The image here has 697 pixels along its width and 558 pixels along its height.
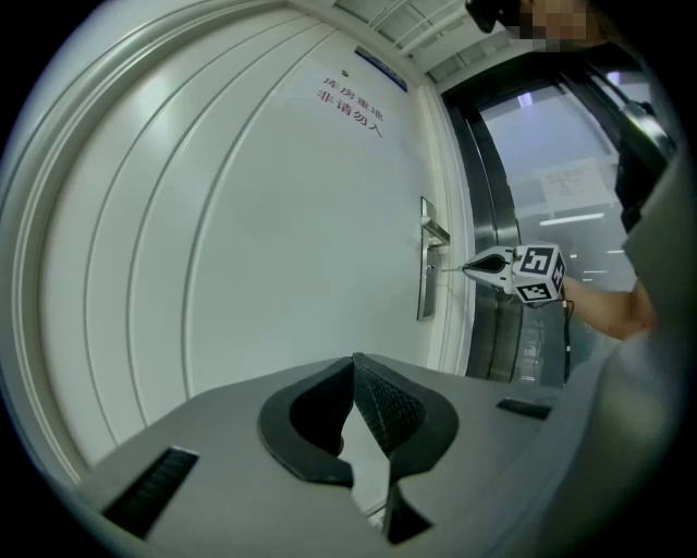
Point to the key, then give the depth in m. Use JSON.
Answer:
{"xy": [447, 268], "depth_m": 0.428}

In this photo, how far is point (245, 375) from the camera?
174 mm

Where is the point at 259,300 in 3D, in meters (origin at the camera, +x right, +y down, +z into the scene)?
(-0.114, 0.028, 0.193)

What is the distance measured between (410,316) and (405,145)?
0.49 meters

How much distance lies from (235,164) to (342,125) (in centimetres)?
24.0

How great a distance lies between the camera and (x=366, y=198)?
300 millimetres

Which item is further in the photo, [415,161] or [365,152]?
[415,161]

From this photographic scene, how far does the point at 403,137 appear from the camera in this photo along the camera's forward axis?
15.73 inches

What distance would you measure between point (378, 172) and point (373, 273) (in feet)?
0.74

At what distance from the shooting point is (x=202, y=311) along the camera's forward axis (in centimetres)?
15.2

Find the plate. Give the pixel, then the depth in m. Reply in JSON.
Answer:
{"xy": [426, 289], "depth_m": 0.391}

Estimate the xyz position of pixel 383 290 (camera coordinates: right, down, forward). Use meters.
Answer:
(0.067, 0.025, 0.316)

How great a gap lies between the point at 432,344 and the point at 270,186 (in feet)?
1.67

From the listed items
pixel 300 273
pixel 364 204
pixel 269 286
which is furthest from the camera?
pixel 364 204

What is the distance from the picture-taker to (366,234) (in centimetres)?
29.6

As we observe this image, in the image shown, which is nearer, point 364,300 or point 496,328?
point 364,300

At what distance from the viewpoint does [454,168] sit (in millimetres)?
497

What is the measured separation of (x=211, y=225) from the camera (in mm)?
160

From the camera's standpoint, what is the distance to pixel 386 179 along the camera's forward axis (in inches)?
13.27
